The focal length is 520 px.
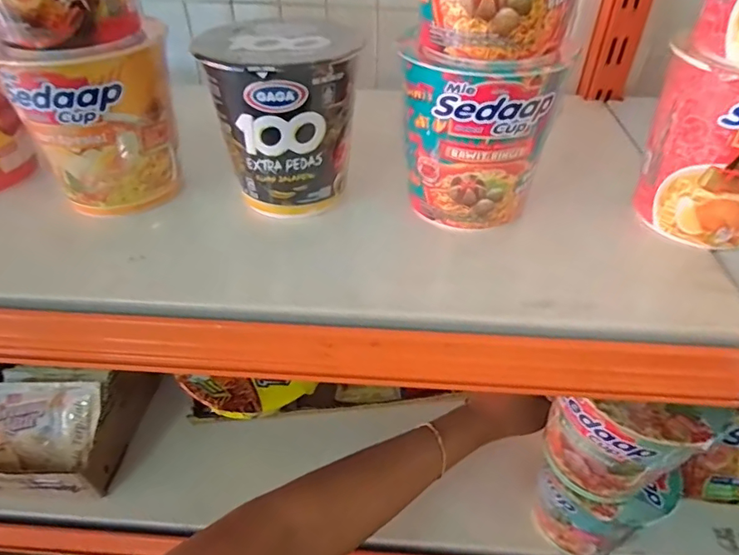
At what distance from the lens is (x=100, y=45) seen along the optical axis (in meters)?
0.296

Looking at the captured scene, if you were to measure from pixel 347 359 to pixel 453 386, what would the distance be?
0.204 feet

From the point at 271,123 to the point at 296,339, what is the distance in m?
0.129

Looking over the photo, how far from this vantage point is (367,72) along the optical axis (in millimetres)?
573

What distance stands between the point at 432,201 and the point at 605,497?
0.263 metres

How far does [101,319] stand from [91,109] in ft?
0.414

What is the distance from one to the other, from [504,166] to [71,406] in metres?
0.484

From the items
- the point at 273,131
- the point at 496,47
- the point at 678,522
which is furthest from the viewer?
the point at 678,522

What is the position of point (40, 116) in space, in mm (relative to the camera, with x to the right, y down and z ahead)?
(-201, -98, 313)

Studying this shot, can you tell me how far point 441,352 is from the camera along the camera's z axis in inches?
11.31

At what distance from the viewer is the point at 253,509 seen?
367mm

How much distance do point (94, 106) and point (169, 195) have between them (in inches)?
3.41

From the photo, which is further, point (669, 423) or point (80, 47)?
point (669, 423)

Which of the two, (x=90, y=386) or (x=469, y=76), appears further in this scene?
(x=90, y=386)

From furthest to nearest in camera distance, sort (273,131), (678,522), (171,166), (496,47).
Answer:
(678,522)
(171,166)
(273,131)
(496,47)

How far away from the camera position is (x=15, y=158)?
0.400m

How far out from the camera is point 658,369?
0.946 feet

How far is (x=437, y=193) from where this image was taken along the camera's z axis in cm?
33.8

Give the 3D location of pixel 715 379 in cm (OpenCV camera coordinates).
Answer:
(19.0, 5.6, 28.5)

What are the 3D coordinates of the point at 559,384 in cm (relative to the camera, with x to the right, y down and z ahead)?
(10.8, 6.1, 29.4)

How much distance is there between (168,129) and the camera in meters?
0.353

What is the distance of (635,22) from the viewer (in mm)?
490
